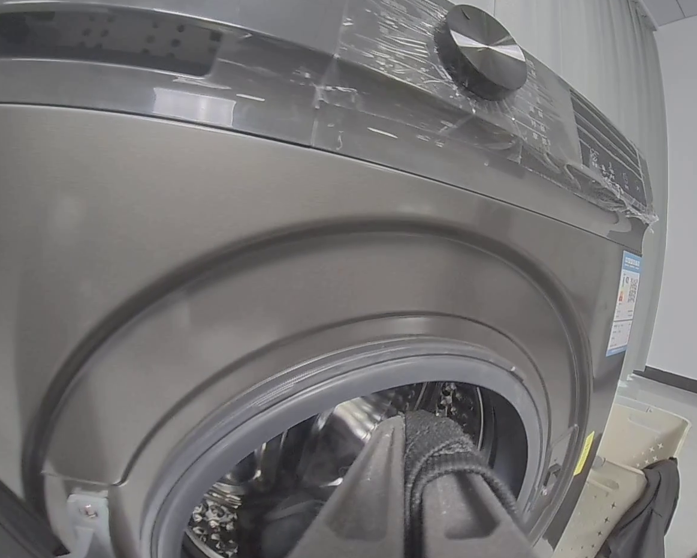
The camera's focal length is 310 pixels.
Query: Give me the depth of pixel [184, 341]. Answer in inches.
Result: 5.2 inches, roughly.
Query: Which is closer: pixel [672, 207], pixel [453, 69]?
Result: Pixel [453, 69], I think.
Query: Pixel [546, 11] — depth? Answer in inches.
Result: Pixel [546, 11] sits about 33.1 inches away.
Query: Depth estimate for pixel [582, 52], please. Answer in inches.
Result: Maybe 37.5 inches.
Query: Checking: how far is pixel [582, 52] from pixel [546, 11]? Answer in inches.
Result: My estimate is 11.7 inches.
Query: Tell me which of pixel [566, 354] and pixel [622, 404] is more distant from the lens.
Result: That's pixel [622, 404].
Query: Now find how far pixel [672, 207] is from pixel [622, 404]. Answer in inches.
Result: About 76.5 inches apart.
